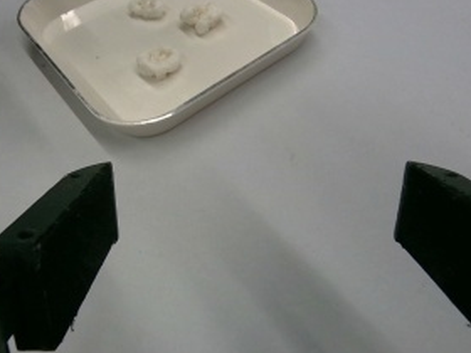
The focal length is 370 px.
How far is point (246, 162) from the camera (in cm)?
17.9
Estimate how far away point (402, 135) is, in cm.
18.4
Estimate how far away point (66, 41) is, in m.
0.238
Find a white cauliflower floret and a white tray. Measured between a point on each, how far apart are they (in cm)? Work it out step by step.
White cauliflower floret: at (201, 17), depth ≈ 23.0 cm
White tray: at (81, 27), depth ≈ 24.6 cm
Offset across the image ≈ 8.1 cm
Depth offset = 24.6 − 23.0 = 1.6 cm
Straight-line distance = √(offset across the image² + depth offset²) = √(8.1² + 1.6²) = 8.3 cm
